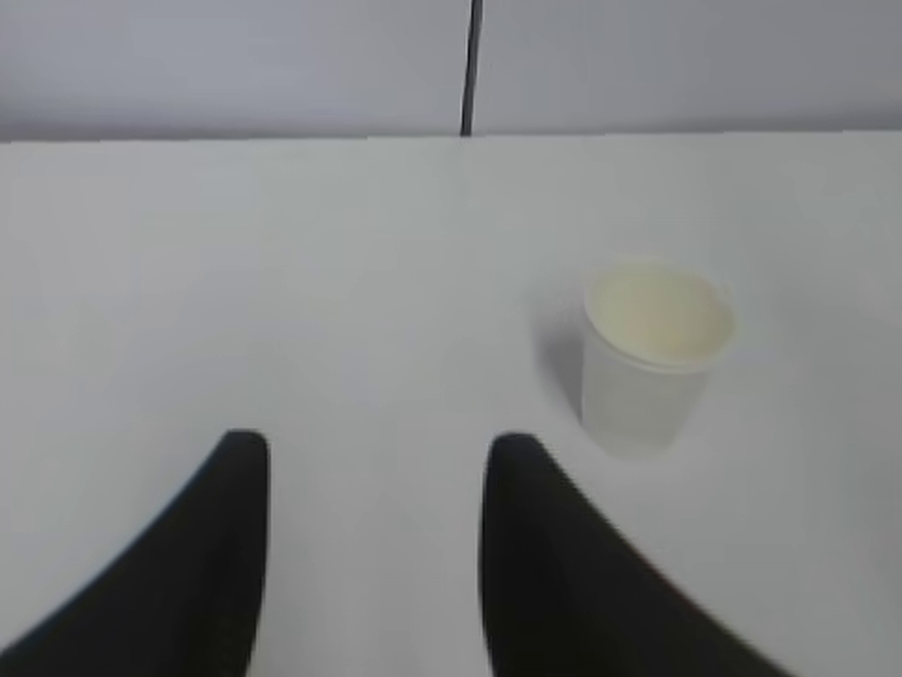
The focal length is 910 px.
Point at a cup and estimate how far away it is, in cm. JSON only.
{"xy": [657, 319], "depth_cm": 42.7}
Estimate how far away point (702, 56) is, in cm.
63.6
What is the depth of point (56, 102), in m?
0.635
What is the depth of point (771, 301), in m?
0.526
